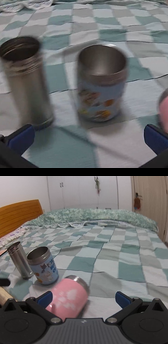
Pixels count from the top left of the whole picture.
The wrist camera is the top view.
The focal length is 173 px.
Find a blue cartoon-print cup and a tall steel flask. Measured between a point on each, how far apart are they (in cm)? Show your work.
Blue cartoon-print cup: at (102, 89), depth ≈ 23.6 cm
Tall steel flask: at (28, 82), depth ≈ 21.3 cm
Difference across the image ≈ 9.6 cm
Depth difference = 23.6 - 21.3 = 2.3 cm
Distance = √(difference across the image² + depth difference²) = √(9.6² + 2.3²) = 9.9 cm
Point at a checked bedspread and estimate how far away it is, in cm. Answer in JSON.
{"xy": [114, 22], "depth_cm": 70.3}
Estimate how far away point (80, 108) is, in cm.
28.8
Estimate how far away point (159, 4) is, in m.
0.962
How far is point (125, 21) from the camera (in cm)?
72.0
